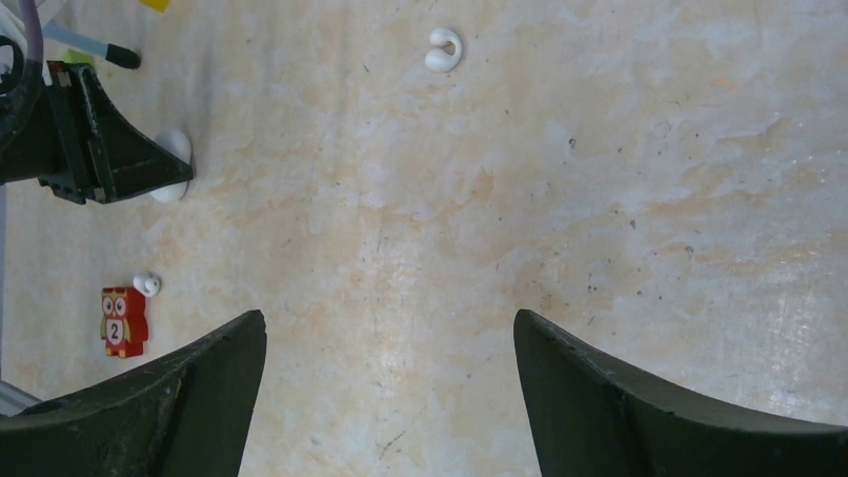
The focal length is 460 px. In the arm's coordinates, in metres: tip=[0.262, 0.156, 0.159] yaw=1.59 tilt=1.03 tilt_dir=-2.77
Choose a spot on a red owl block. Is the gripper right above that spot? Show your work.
Red owl block: at (124, 323)
Spot straight below the gripper: (515, 302)
Error right in the image ≈ -0.384 m
Error up in the image ≈ -0.028 m
Image right, in the arm's axes = (cos(yaw), sin(yaw)) = (cos(1.59), sin(1.59)) = (-0.019, 1.000)
Image up, in the arm's axes = (-sin(yaw), cos(yaw)) = (-1.000, -0.019)
Move = error right * image right + error up * image up = -0.384 * (-0.019, 1.000) + (-0.028) * (-1.000, -0.019) = (0.035, -0.383) m
New position = tip + move = (0.262, 0.156) + (0.035, -0.383) = (0.297, -0.227) m
Distance to move = sqrt(0.035^2 + (-0.383)^2) = 0.385 m
Lined up (within 0.02 m)? 0.385 >= 0.02, so no
